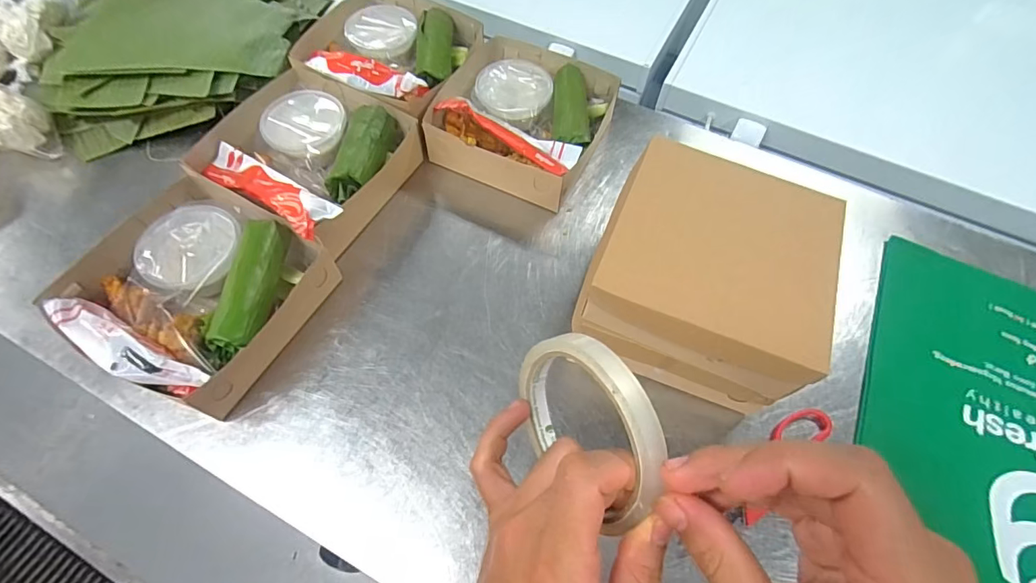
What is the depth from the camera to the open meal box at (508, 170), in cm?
66.7
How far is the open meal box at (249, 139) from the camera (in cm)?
61.6
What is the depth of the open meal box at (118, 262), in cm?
52.2
